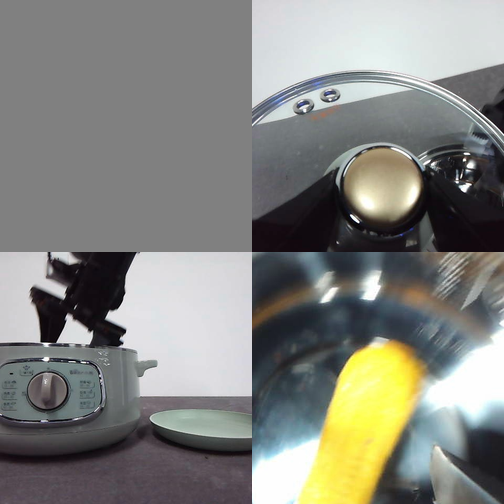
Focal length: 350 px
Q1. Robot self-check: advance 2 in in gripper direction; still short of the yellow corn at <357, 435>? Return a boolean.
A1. false

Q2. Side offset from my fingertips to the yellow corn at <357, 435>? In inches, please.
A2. right 0.4 in

